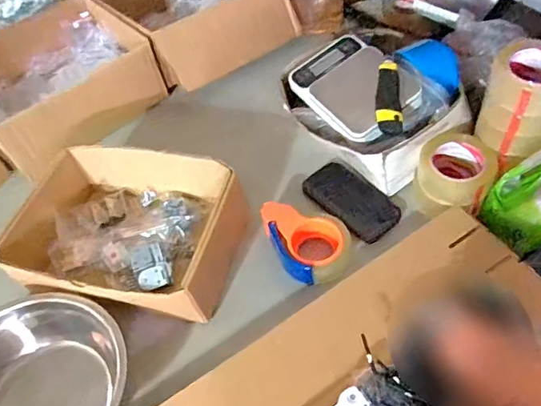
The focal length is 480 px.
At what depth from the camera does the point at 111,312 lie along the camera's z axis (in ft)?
2.111

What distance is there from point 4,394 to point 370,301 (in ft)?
1.579

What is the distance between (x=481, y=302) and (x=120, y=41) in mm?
886

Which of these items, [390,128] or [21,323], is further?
[390,128]

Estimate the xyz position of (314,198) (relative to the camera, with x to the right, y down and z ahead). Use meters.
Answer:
(0.077, -0.006, 0.824)

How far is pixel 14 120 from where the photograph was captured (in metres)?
0.866

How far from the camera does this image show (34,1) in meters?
1.217

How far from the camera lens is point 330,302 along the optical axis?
0.631m

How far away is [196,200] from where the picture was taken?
81.3cm

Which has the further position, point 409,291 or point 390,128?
point 390,128

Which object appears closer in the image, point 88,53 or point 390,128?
point 390,128

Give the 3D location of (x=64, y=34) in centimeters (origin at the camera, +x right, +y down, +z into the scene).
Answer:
(-42.4, -34.8, 106.8)

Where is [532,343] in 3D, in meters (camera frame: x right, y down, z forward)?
(0.277, 0.148, 0.481)

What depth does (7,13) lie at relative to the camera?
1213 millimetres

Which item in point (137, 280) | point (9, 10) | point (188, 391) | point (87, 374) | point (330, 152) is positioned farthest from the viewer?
point (9, 10)

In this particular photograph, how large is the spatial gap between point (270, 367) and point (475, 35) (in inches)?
29.49

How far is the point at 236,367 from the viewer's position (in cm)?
61.5

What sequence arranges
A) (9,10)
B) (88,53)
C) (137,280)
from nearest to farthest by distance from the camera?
(137,280) < (88,53) < (9,10)

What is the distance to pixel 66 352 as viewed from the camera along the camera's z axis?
0.670 meters

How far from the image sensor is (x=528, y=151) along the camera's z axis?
670mm

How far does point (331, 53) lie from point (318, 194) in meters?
0.259

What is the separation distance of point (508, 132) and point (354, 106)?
9.55 inches

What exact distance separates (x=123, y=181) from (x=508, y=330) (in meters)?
0.646
